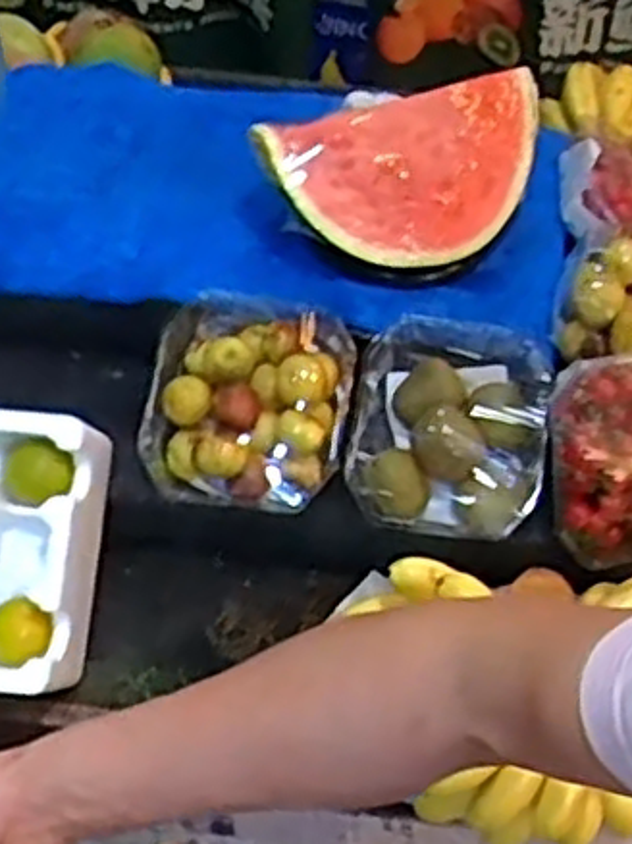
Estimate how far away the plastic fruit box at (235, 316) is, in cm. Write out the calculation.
Edges: (242, 294), (242, 508)
Actual size ≈ 15.7 cm
Size in the image = 508 - 294 = 214 px
Focal length ≈ 1150 px
Distance = focal length · actual size / size in the image = 1150 · 15.7 / 214 = 84.4 cm
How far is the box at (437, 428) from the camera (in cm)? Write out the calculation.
Edges: (448, 320), (448, 537)
Actual size ≈ 15.9 cm
Size in the image = 537 - 320 = 217 px
Distance = focal length · actual size / size in the image = 1150 · 15.9 / 217 = 84.3 cm
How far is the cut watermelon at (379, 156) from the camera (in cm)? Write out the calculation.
Edges: (260, 158), (539, 96)
Actual size ≈ 21.4 cm
Size in the image = √((539 - 260)² + (158 - 96)²) = 286 px
Distance = focal length · actual size / size in the image = 1150 · 21.4 / 286 = 86.0 cm
